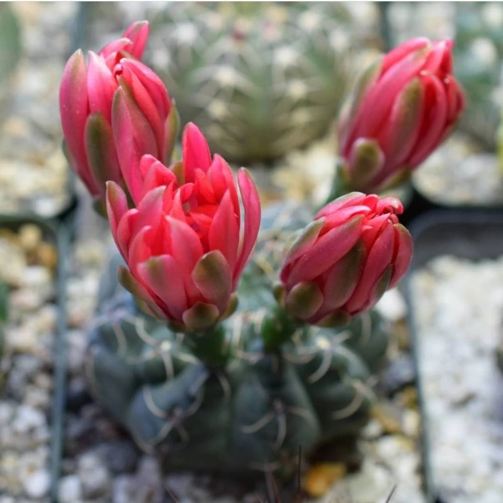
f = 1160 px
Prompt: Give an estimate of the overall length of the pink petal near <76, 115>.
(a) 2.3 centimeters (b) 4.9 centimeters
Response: (a) 2.3 centimeters

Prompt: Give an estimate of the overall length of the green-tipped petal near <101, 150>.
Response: 1.3 centimeters

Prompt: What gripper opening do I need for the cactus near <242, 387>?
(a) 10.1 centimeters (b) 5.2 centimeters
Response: (b) 5.2 centimeters

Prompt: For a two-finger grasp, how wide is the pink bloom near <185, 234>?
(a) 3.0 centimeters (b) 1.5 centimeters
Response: (a) 3.0 centimeters

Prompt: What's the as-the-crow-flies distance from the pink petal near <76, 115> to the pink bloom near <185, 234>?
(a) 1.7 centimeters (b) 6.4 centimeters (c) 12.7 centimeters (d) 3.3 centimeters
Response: (d) 3.3 centimeters

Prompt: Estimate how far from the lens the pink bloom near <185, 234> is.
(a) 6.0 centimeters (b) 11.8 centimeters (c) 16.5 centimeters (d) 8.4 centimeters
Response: (c) 16.5 centimeters

